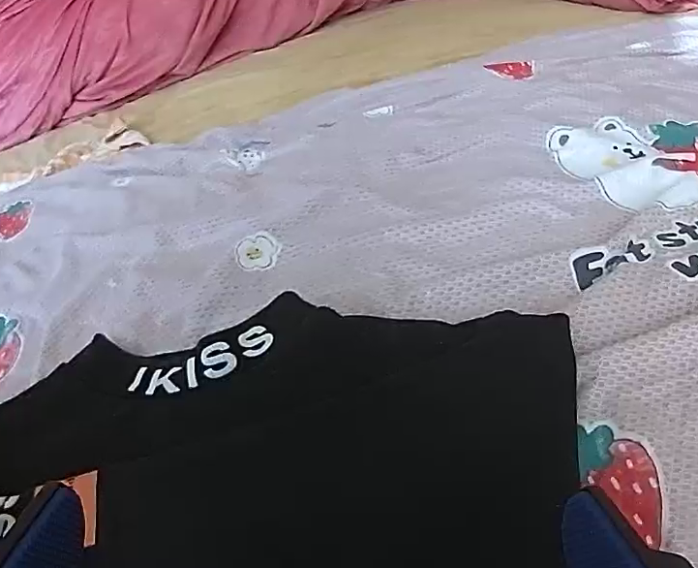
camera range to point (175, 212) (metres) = 0.510
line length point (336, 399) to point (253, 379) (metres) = 0.054
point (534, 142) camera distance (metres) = 0.441
